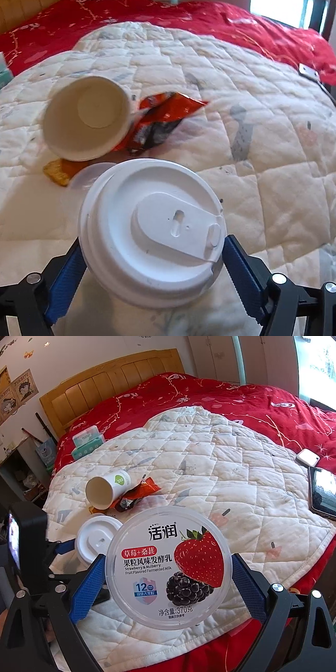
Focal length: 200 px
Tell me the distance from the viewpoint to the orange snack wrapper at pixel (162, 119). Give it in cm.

Approximately 17.4cm

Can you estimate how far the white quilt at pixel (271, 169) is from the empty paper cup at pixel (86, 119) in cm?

Approximately 15.9cm

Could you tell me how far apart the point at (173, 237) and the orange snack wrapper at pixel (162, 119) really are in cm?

Approximately 10.8cm

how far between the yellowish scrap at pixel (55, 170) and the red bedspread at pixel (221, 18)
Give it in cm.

Approximately 106.0cm

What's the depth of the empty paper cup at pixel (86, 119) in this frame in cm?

Approximately 15.0cm

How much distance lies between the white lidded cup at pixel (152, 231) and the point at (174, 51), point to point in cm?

Approximately 40.7cm

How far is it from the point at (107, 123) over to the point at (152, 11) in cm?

Approximately 118.3cm

